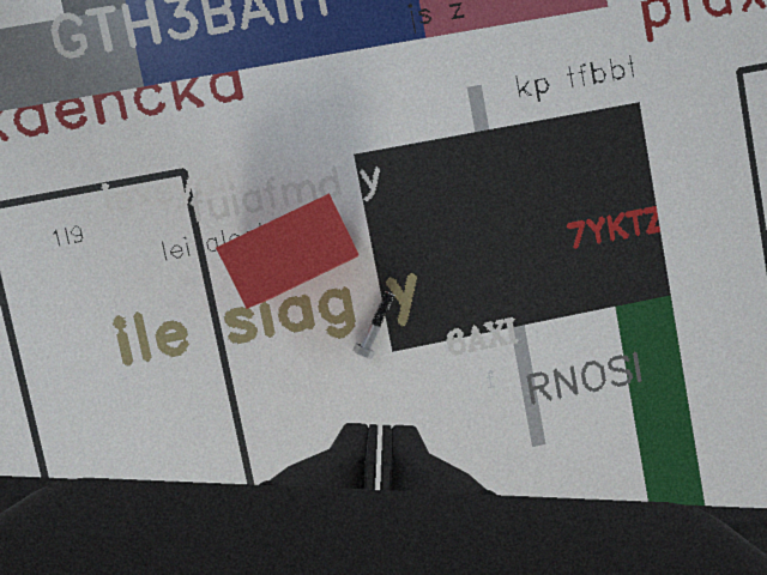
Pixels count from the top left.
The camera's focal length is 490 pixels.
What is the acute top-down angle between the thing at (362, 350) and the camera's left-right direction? approximately 66°
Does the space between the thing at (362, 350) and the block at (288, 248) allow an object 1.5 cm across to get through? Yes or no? yes
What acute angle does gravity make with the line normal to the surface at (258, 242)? approximately 0°
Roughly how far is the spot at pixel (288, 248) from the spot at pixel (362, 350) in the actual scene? approximately 6.7 cm
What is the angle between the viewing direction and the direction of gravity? approximately 4°
